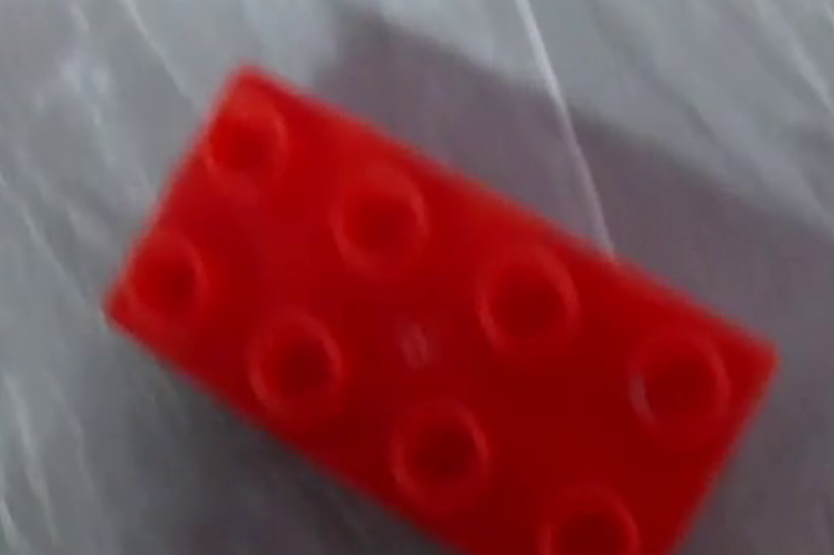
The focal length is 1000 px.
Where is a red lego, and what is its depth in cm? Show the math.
Location: (495, 380)
Edge pixels: (355, 485), (513, 206)
Span in the image = √((513 - 355)² + (485 - 206)²) = 321 px
Real span ≈ 3.0 cm
Depth = focal length · real span / span in the image = 1000 · 3.0 / 321 = 9.3 cm
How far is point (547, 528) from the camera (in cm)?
8.2
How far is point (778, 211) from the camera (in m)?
0.105
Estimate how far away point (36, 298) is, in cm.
12.9
